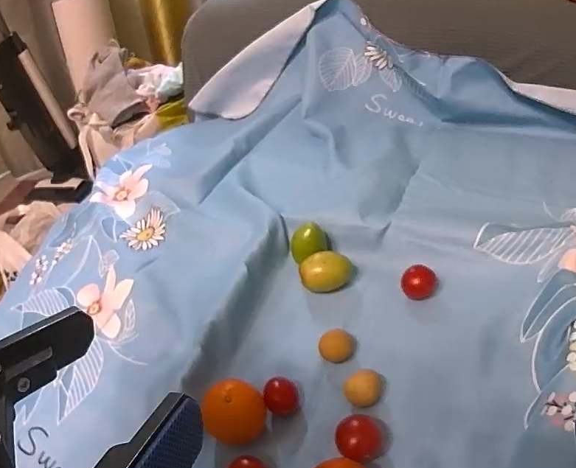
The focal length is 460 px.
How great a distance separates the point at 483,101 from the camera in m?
0.561

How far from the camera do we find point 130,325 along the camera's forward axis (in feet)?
1.336

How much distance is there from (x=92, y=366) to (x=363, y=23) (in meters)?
0.538

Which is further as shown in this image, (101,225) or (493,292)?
(101,225)

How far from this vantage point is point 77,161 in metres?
1.429

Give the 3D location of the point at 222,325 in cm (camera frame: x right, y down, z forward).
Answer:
(-5.4, 7.2, 35.9)

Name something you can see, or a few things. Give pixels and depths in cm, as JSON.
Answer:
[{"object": "grey sofa", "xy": [466, 11], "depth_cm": 56.1}]

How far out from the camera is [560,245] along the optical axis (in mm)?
342

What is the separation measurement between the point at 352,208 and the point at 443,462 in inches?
9.76

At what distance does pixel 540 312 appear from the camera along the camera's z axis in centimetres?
31.2

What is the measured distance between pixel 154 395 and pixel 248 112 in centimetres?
49.9

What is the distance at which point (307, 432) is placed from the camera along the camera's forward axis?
11.68 inches

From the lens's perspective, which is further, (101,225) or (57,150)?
(57,150)

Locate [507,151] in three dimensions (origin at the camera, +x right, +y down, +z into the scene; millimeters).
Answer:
(274, -110, 522)

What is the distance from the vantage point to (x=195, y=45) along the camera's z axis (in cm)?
75.2

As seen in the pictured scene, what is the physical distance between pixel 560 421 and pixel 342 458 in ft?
0.479

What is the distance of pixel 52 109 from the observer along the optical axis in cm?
130.3
